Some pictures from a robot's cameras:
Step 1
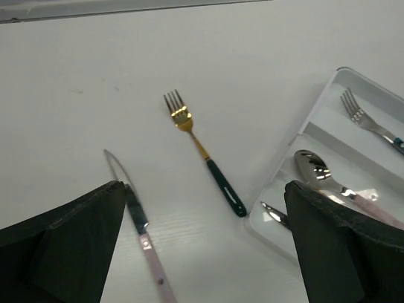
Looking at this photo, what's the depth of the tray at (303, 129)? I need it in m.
0.395 metres.

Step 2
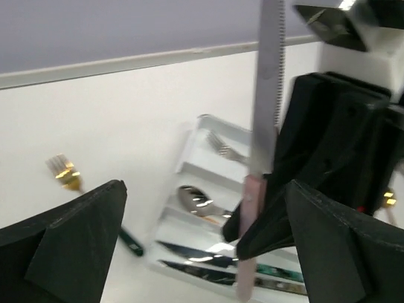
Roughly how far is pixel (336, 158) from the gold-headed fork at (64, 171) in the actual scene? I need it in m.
Straight line: 0.386 metres.

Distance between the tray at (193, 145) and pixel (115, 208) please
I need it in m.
roughly 0.378 metres

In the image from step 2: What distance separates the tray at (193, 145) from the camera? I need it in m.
It's about 0.513 metres away.

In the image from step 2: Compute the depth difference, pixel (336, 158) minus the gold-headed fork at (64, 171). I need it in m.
I'd say -0.267 metres.

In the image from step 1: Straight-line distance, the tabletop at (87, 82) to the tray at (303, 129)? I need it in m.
Around 0.311 metres.

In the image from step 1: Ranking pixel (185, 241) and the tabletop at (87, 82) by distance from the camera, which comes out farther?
The tabletop at (87, 82), by depth.

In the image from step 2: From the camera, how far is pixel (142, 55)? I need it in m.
I'd estimate 0.608 metres.

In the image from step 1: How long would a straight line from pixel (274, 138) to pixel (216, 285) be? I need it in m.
Around 0.202 metres, point to point.

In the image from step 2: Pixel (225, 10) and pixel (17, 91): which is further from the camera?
Pixel (225, 10) is further.

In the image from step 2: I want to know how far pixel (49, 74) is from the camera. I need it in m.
I'd say 0.528 metres.

